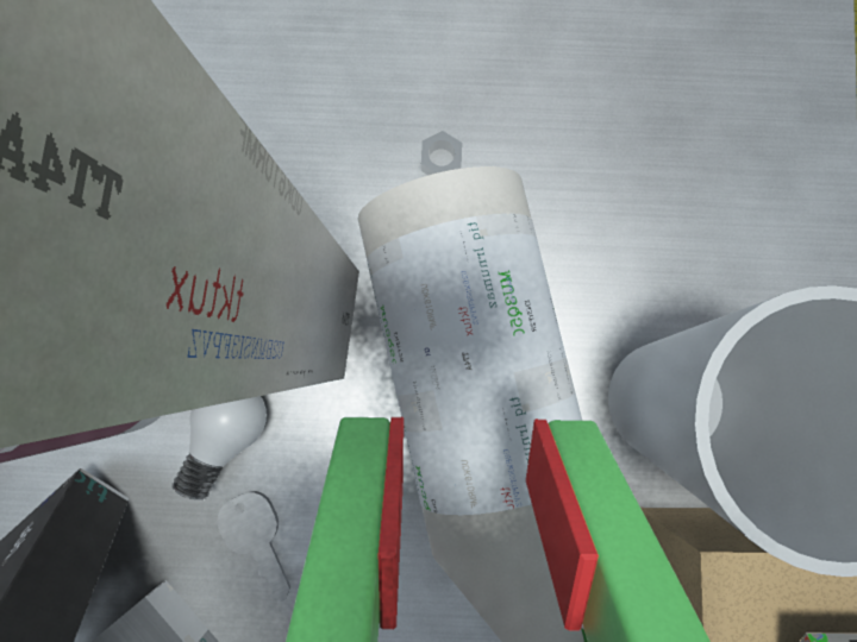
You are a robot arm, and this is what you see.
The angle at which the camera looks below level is 85 degrees.
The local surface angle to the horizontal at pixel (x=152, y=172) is 90 degrees.
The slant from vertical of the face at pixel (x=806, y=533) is 7 degrees.
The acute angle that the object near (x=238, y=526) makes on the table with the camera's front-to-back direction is 25 degrees.
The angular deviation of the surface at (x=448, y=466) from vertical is 53 degrees.
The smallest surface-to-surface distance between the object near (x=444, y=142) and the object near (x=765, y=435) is 4 in.
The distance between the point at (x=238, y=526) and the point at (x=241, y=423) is 2 in.
